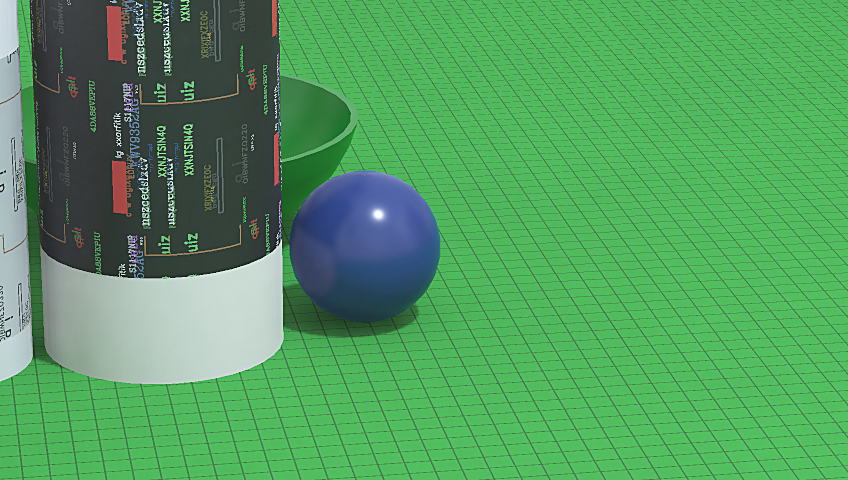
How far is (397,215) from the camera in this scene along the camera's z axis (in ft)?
3.419

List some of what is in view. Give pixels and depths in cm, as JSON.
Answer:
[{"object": "ball", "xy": [364, 246], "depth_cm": 103.6}]

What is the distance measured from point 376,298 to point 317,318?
0.038 m

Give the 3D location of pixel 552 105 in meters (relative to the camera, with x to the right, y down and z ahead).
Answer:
(0.060, -0.063, 1.337)

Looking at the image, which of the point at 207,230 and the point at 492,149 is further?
the point at 492,149

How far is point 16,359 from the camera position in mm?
1018

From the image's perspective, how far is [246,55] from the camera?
0.987m

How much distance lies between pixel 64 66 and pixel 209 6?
56 millimetres

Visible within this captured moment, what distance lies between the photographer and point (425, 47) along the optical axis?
4.696 feet

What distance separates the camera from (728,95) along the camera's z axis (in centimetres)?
135.4

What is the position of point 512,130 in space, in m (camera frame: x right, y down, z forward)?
(0.040, -0.050, 1.299)

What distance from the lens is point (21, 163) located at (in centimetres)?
100.5

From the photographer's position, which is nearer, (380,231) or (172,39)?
(172,39)

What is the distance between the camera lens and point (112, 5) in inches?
38.04

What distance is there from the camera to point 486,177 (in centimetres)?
123.5

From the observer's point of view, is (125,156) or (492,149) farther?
(492,149)

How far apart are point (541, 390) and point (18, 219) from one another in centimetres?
19.4

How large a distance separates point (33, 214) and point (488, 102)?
25.4cm
